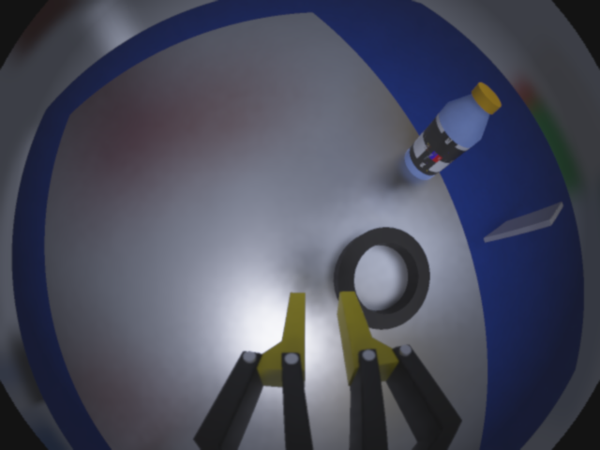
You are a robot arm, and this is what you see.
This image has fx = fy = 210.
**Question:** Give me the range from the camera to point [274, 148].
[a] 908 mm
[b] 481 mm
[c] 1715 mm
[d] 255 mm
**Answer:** d

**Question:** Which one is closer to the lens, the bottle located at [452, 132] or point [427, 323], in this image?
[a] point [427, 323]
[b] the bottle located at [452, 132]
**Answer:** b

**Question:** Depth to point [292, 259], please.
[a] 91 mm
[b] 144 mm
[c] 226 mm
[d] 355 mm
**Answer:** c

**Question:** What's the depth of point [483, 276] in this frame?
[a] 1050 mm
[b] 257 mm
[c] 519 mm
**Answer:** a

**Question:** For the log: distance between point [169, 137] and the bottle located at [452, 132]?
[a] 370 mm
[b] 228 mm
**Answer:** a

